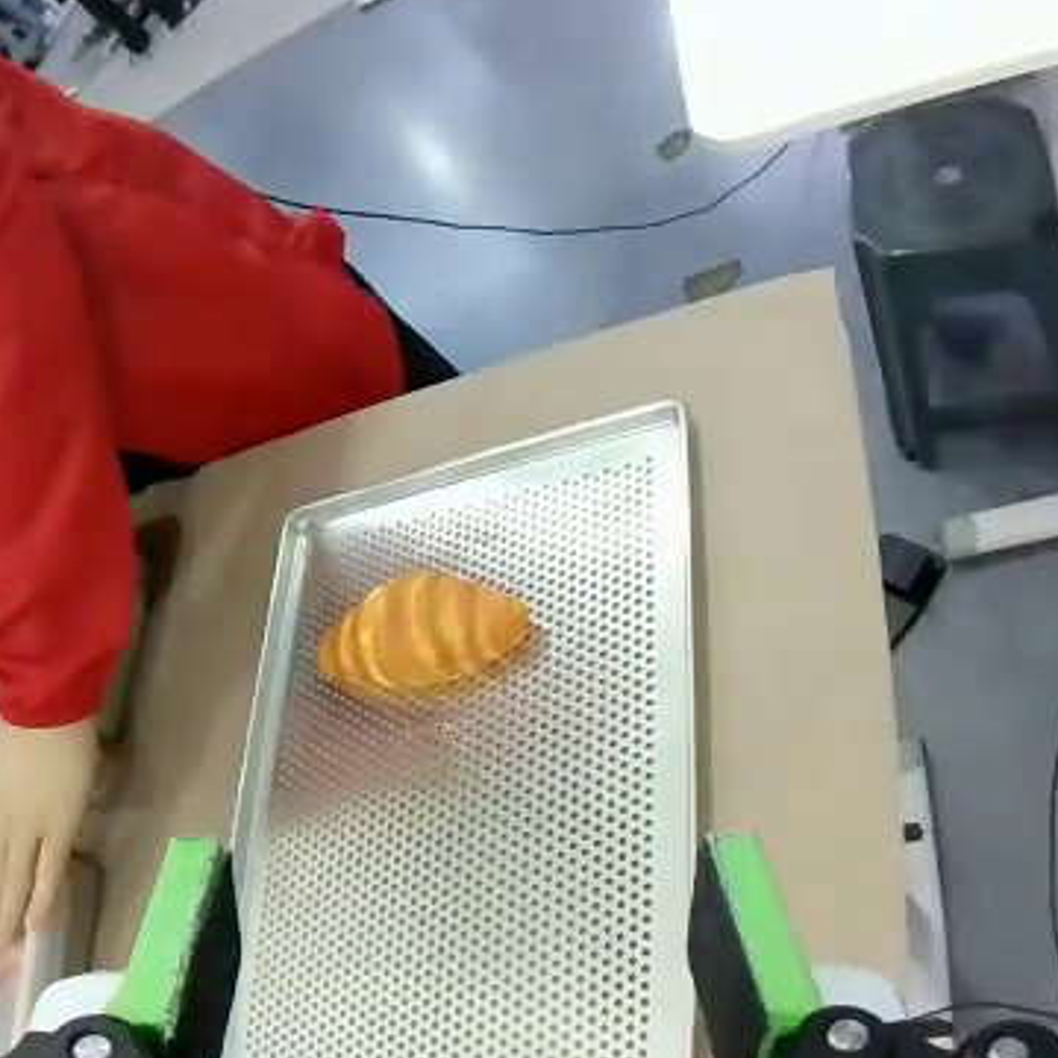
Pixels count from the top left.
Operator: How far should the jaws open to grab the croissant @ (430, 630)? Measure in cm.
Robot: 6.7 cm
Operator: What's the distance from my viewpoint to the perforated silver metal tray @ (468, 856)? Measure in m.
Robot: 0.567 m
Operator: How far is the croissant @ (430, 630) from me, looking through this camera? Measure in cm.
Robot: 60.1 cm
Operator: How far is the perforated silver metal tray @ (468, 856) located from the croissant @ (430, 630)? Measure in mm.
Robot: 129 mm
